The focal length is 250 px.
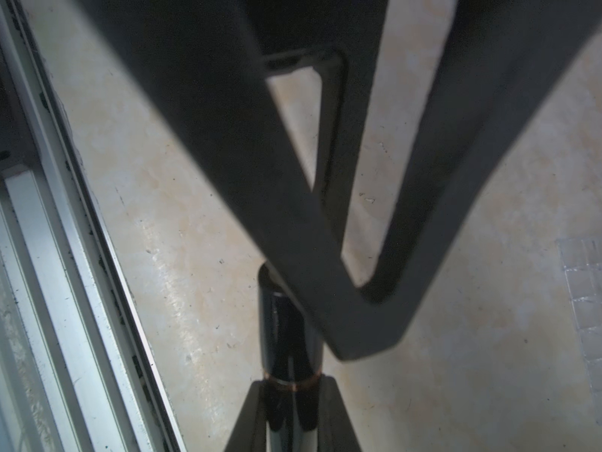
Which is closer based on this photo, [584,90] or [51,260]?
[51,260]

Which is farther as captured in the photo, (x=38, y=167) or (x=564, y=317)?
(x=564, y=317)

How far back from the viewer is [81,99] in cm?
20.5

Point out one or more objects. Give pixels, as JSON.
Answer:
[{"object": "black lipstick", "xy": [289, 332]}]

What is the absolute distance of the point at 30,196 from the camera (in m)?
0.186

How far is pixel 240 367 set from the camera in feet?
0.617

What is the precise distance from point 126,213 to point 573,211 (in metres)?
0.379

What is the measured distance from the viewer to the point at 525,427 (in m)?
0.205

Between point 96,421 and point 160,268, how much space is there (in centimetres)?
11.2

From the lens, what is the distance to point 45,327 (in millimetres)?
173

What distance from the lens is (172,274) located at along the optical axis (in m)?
0.193

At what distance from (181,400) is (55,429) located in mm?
90

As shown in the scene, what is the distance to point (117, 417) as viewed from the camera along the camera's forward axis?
0.561ft

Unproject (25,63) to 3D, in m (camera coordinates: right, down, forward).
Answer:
(-0.230, -0.126, 0.203)

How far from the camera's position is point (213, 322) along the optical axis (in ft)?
0.626

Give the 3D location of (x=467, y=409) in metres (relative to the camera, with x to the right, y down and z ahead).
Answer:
(0.131, 0.135, 0.202)

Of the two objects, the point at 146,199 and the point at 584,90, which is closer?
the point at 146,199

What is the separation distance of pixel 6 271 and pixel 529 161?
0.437 m
